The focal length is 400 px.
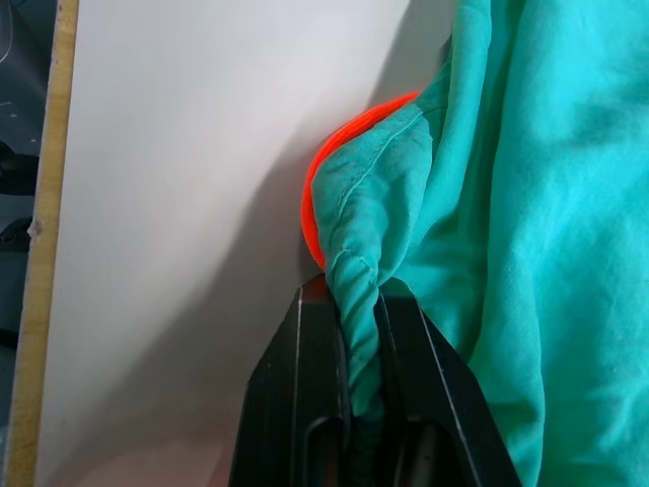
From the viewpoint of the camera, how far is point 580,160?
0.101 m

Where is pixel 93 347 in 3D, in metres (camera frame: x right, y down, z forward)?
(-0.055, 0.025, 0.096)

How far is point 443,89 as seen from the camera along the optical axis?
0.370 ft

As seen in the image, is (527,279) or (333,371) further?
(527,279)

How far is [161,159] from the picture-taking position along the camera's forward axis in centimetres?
11.3

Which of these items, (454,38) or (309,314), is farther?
(454,38)

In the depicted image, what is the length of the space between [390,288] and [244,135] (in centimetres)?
7.5

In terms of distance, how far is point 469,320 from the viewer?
0.093 metres

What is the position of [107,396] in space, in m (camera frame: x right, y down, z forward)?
(-0.051, 0.037, 0.095)

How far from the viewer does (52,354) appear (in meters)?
0.093

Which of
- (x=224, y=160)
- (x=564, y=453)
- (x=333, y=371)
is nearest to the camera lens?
(x=333, y=371)

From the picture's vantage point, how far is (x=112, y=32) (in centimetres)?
11.8

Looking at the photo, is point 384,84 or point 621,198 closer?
point 621,198

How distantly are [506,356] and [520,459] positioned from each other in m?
0.020

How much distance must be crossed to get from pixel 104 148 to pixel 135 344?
0.177ft

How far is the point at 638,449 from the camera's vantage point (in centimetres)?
8.1

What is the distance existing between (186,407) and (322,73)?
11.7cm

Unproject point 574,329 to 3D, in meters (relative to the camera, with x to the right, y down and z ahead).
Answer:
(0.061, 0.021, 0.093)

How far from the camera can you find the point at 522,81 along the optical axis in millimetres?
109

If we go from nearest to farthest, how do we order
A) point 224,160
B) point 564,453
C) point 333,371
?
1. point 333,371
2. point 564,453
3. point 224,160

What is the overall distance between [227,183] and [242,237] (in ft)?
0.057

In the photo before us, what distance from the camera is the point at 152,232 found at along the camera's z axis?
0.350 feet

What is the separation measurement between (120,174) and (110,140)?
11 millimetres
